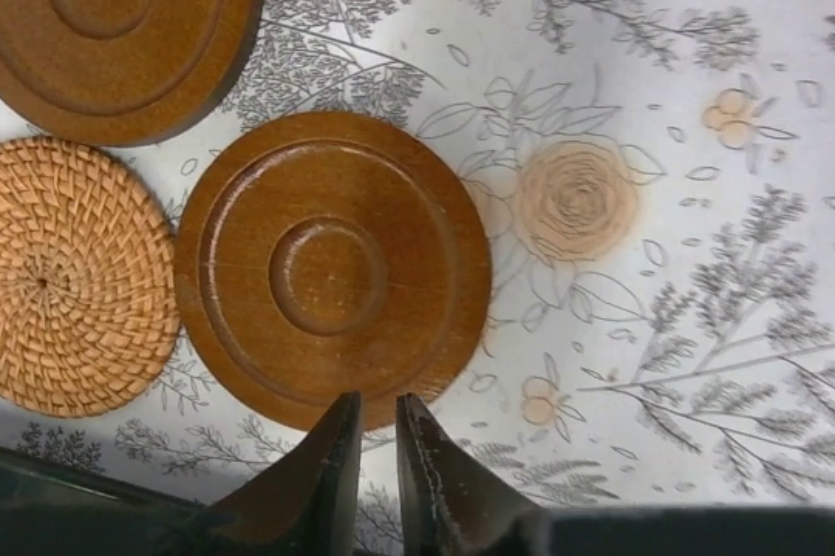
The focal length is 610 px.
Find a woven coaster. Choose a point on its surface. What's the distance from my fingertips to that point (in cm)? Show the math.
Where the fingertips would meet: pixel (378, 405), depth ≈ 14.9 cm
Woven coaster: pixel (53, 277), depth ≈ 22.6 cm
Forward = object depth - fingertip depth = 22.6 - 14.9 = 7.7 cm
Right of the fingertips ≈ -12.2 cm
Down from the fingertips ≈ -3.8 cm
Total distance = sqrt(forward^2 + right^2 + down^2) = sqrt(7.7^2 + (-12.2)^2 + (-3.8)^2) = 14.9 cm
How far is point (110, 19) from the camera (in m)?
0.201
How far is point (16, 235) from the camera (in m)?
0.225
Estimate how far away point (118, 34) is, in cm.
20.1
